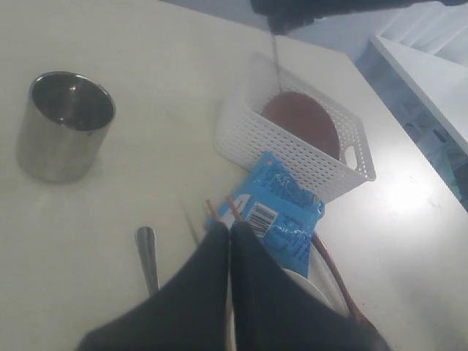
Need depth of the brown plate from the camera. 21.7 inches.
Sanity check: how long is the cup really? Around 3.8 inches, longest side.
How far apart, point to point, are the basket at (x=244, y=134) and the cup at (x=70, y=111)? approx 7.8 inches
Which is nearer to us in this shot, the cup or the blue snack packet? I'd say the cup.
What distance separates the basket from the camera? 17.5 inches.
